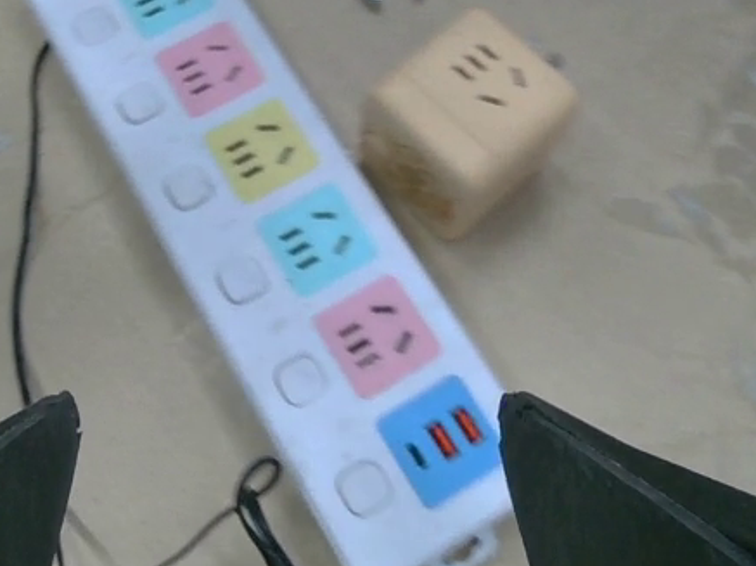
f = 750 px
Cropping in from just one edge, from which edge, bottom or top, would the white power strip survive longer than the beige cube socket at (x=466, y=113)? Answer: Top
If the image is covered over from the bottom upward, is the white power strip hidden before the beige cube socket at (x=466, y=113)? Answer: Yes
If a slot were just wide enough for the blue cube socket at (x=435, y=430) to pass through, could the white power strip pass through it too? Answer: No
